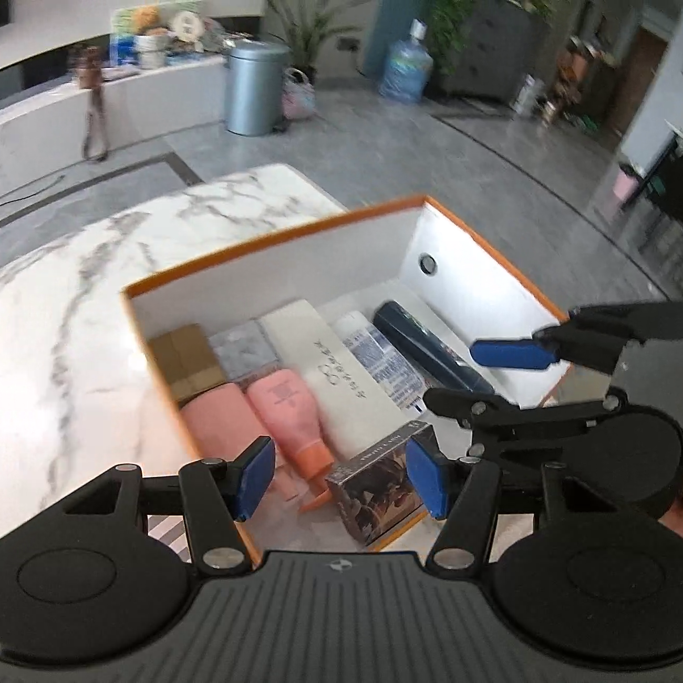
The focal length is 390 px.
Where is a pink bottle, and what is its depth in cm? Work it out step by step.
Position in the image: (281, 397)
Edge pixels: (270, 375), (329, 499)
Apparent size = sqrt((329 - 270)^2 + (499 - 375)^2) = 137 px
Actual size: about 10.1 cm
Distance = focal length * actual size / apparent size = 390 * 10.1 / 137 = 28.8 cm
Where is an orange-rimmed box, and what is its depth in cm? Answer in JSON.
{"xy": [360, 259], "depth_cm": 37.3}
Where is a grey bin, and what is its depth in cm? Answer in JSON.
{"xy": [258, 65], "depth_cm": 119.3}
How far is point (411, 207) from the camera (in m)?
0.35
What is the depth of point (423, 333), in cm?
35.9
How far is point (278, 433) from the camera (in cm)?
27.3
